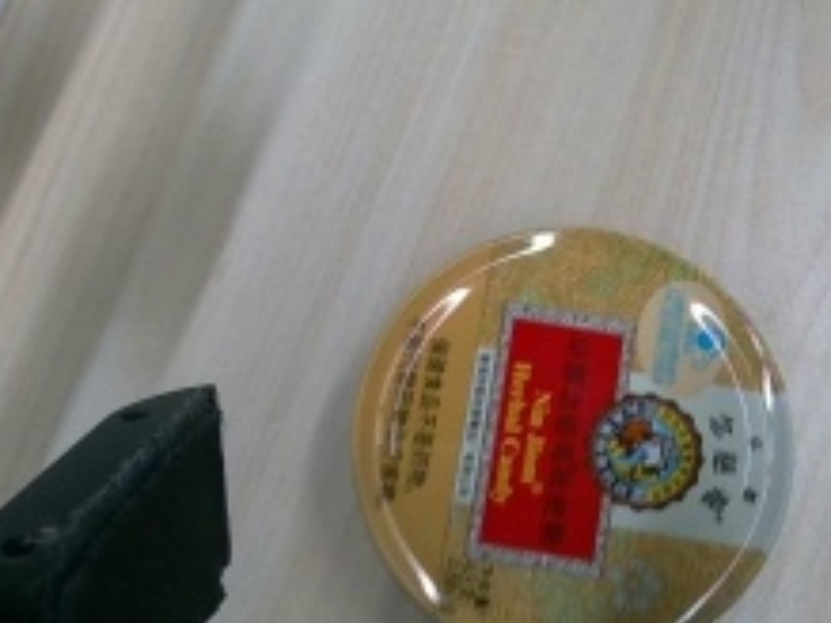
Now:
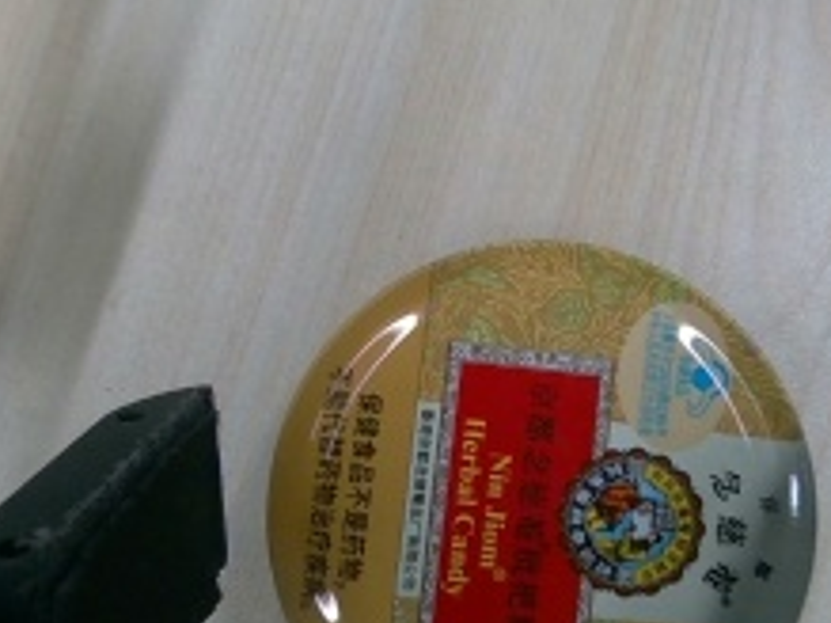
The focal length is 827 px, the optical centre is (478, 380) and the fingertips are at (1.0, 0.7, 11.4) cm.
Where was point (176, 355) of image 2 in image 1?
[269, 317]
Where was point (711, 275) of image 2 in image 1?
[713, 276]
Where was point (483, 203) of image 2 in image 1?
[530, 207]
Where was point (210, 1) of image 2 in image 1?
[314, 39]
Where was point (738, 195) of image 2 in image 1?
[737, 212]
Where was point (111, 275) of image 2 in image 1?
[219, 250]
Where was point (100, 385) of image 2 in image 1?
[203, 339]
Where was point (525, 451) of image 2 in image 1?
[561, 390]
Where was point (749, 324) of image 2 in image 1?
[744, 303]
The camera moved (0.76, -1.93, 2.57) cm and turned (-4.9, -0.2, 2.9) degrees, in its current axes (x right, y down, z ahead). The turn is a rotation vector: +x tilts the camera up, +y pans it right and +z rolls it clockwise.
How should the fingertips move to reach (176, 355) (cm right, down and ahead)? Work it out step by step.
In image 1: (269, 317)
Lens distortion: small
Without the rotation = (269, 317) rotated by (4.9, 0.2, -2.9) degrees = (265, 256)
Shift in y = 256 - 355 = -99 px
Pixels from centre = 256 - 380 = -124 px
Depth = (focal length · move down - pixels from centre · move ahead) / shift = (827 · (-1.93) - (-124) · 2.57) / (-99) = (-1596.11 - (-318.68)) / (-99) = -1277.43 / (-99) = 12.9 cm
Right of the camera = (x - centre x) · depth / focal length = (176 - 478) · 12.9 / 827 = -4.7 cm
Down from the camera = (y - centre y) · depth / focal length = (355 - 380) · 12.9 / 827 = -0.4 cm
Offset = (right, down, depth) - fingertips = (-4.7, -0.4, 12.9) - (1.0, 0.7, 11.4) = (-5.7, -1.1, 1.5) cm
Between the fingers? no
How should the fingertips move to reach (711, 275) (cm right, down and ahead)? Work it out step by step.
In image 1: (713, 276)
Lens distortion: small
Without the rotation = (713, 276) rotated by (4.9, 0.2, -2.9) degrees = (712, 191)
Shift in y = 191 - 275 = -84 px
Pixels from centre = 191 - 380 = -189 px
Depth = (focal length · move down - pixels from centre · move ahead) / shift = (827 · (-1.93) - (-189) · 2.57) / (-84) = (-1596.11 - (-485.73)) / (-84) = -1110.38 / (-84) = 13.2 cm
Right of the camera = (x - centre x) · depth / focal length = (711 - 478) · 13.2 / 827 = 3.7 cm
Down from the camera = (y - centre y) · depth / focal length = (275 - 380) · 13.2 / 827 = -1.7 cm
Offset = (right, down, depth) - fingertips = (3.7, -1.7, 13.2) - (1.0, 0.7, 11.4) = (2.7, -2.4, 1.8) cm
Between the fingers? no
